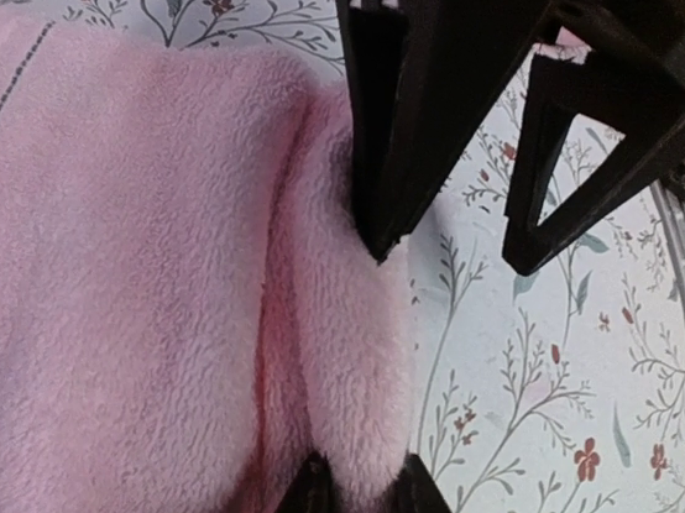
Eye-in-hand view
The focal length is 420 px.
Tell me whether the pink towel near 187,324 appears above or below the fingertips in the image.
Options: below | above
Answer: above
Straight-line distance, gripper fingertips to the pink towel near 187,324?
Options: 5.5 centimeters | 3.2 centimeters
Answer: 5.5 centimeters
